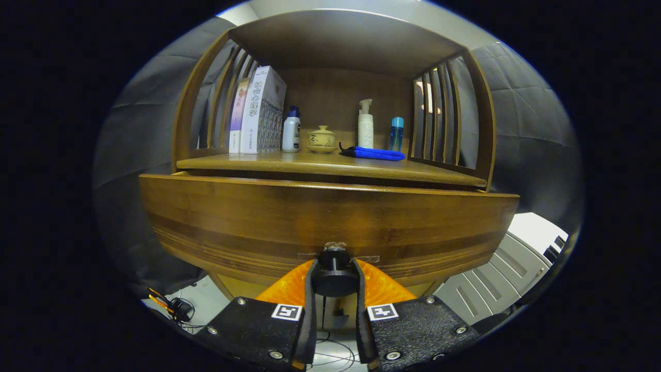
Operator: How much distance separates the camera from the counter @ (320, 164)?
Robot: About 203 mm.
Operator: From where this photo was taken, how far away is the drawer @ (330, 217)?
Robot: About 147 mm.
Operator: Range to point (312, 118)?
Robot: About 486 mm.
